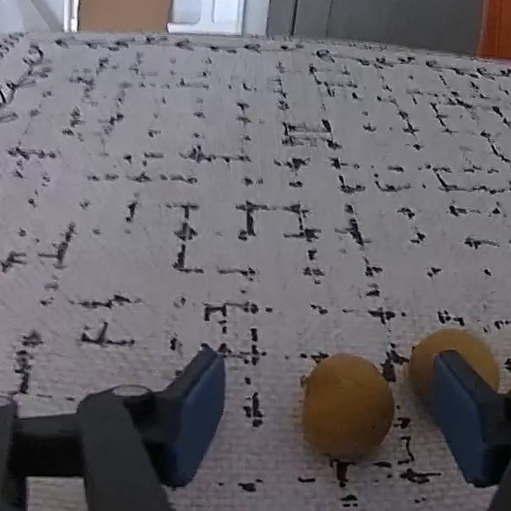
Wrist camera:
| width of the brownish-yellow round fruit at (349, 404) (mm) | 24 |
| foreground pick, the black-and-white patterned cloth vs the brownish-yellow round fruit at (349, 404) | brownish-yellow round fruit |
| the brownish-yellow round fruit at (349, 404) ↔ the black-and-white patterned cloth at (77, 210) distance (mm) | 137 |
